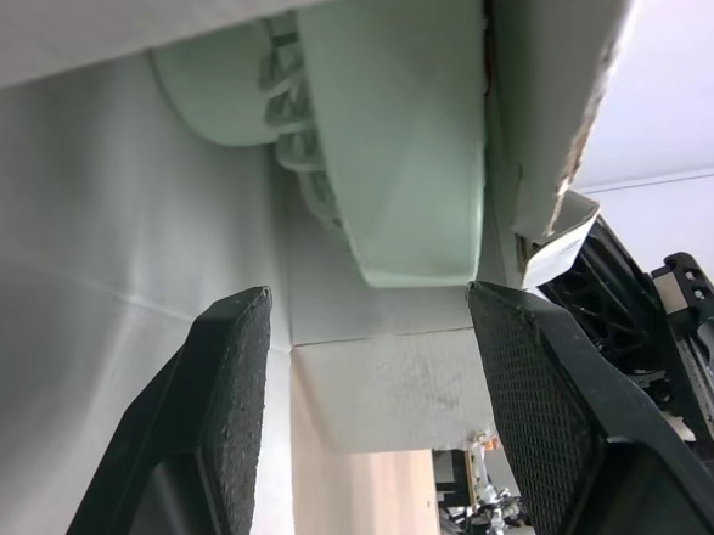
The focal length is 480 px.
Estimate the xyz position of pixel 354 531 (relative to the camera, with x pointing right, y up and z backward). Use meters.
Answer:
(-0.002, -0.155, -0.277)

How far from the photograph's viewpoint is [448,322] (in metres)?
0.184

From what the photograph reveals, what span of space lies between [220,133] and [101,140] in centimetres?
4.0

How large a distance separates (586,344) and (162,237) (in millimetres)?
101

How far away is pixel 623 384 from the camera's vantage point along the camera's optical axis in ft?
0.210

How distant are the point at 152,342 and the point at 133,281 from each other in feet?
0.051

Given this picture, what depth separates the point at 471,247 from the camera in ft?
0.285

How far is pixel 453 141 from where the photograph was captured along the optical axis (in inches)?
2.78

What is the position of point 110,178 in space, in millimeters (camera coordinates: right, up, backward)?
(-56, 20, -106)

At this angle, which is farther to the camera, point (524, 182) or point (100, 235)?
point (100, 235)

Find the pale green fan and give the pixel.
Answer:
(384,162)

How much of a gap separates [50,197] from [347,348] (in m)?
0.128

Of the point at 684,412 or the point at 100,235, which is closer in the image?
the point at 100,235

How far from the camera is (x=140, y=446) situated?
0.201 ft

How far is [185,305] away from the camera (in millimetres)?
130

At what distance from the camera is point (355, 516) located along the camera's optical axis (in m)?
0.284

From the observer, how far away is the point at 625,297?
7.10 inches

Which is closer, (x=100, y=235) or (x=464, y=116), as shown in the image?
(x=464, y=116)
